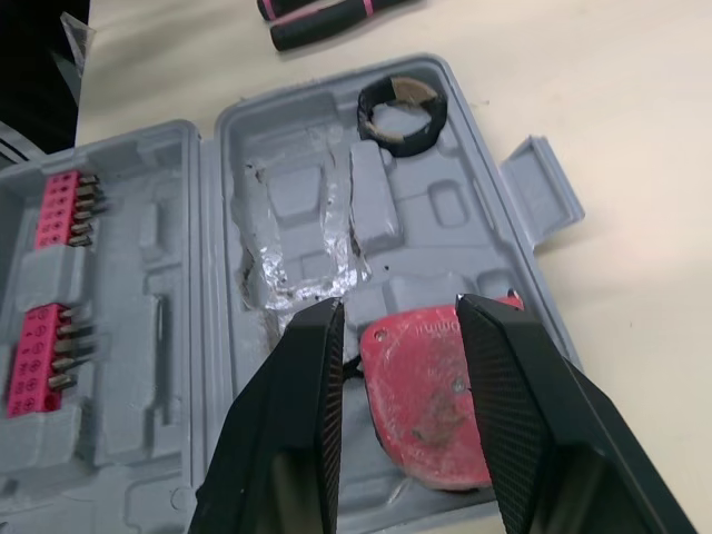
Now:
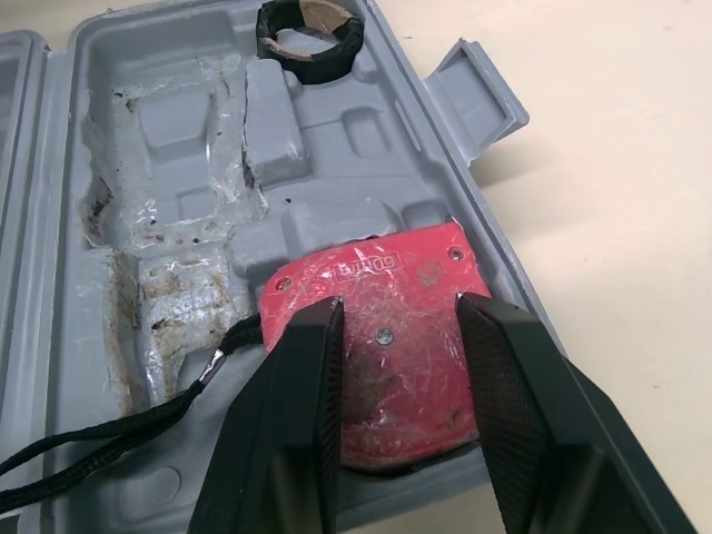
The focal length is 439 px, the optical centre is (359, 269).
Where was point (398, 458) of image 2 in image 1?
[467, 479]
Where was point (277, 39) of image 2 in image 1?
[373, 117]
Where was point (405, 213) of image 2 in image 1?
[479, 279]
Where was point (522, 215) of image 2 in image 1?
[581, 278]
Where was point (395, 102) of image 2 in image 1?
[473, 181]
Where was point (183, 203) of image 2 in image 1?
[304, 264]
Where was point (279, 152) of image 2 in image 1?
[380, 230]
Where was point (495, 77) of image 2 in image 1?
[558, 174]
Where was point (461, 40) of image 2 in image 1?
[530, 137]
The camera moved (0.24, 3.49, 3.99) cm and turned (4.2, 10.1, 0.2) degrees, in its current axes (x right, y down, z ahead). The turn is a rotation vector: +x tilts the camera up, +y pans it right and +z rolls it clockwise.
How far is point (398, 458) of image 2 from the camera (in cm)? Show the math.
Same point in image 1: (467, 479)
Lens distortion: small
Corrected for the turn = (467, 479) rotated by (-4.2, -10.1, -0.2) degrees = (391, 513)
Shift in y = 513 - 458 = 55 px
Pixels from centre = 513 - 269 = 244 px
Depth = (focal length * move down - pixels from centre * move ahead) / shift = (439 * 3.49 - 244 * 3.99) / 55 = (1532.11 - 973.56) / 55 = 558.55 / 55 = 10.2 cm
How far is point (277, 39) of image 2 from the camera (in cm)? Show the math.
Same point in image 1: (373, 117)
Lens distortion: small
Corrected for the turn = (373, 117) rotated by (-4.2, -10.1, -0.2) degrees = (295, 151)
Shift in y = 151 - 39 = 112 px
Pixels from centre = 151 - 269 = -118 px
Depth = (focal length * move down - pixels from centre * move ahead) / shift = (439 * 3.49 - (-118) * 3.99) / 112 = (1532.11 - (-470.82)) / 112 = 2002.93 / 112 = 17.9 cm
